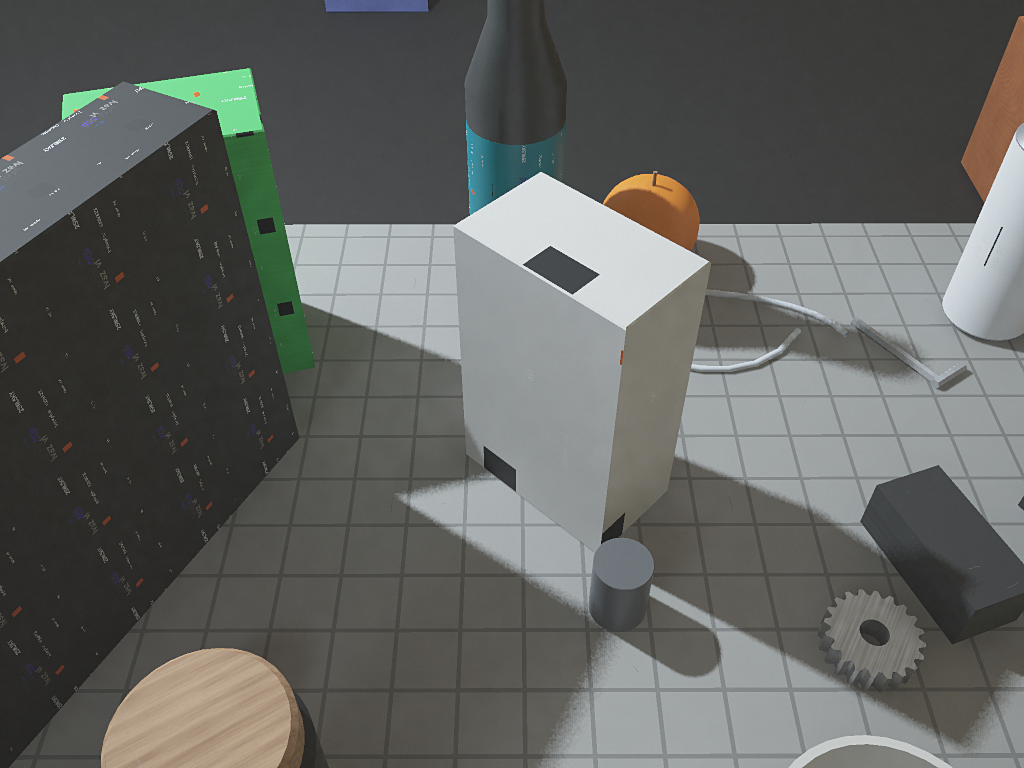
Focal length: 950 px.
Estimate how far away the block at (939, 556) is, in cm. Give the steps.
Physical size ≈ 4.9 cm
Edge pixels: (906, 582), (986, 522)
Apparent size = √((986 − 906)² + (582 − 522)²) = 100 px
Depth = focal length × physical size / apparent size = 950 × 4.9 / 100 = 46.5 cm
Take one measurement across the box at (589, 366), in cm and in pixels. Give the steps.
Physical size ≈ 11.2 cm
Edge pixels: (460, 341), (687, 385)
Apparent size = √((687 − 460)² + (385 − 341)²) = 231 px
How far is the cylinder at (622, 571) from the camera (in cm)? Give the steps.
Physical size ≈ 4.7 cm
Edge pixels: (616, 631), (626, 538)
Apparent size = √((626 − 616)² + (631 − 538)²) = 94 px
Depth = focal length × physical size / apparent size = 950 × 4.7 / 94 = 47.5 cm
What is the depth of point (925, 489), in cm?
48.3
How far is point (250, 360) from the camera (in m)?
0.478
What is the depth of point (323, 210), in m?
1.748
